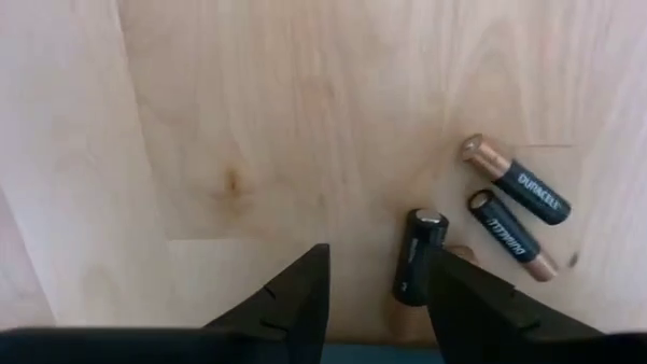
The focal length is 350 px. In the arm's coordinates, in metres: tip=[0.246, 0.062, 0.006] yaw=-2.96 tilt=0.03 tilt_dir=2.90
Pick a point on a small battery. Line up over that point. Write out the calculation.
Small battery: pixel (426, 222)
Going straight down, the gripper lands at: (374, 227)
Error right in the picture ≈ 0.016 m
Error up in the picture ≈ 0.006 m
Picture right, in the arm's axes = (cos(yaw), sin(yaw)) = (cos(-2.96), sin(-2.96)) = (-0.984, -0.181)
Picture up, in the arm's axes = (-sin(yaw), cos(yaw)) = (0.181, -0.984)
Move = error right × picture right + error up × picture up = 0.016 × (-0.984, -0.181) + 0.006 × (0.181, -0.984) = (-0.015, -0.009) m
Target = tip + move = (0.246, 0.062) + (-0.015, -0.009) = (0.231, 0.053) m
Length of the move = √((-0.015)² + (-0.009)²) = 0.017 m
Lined up already (within 0.02 m)? 0.017 < 0.02, so yes
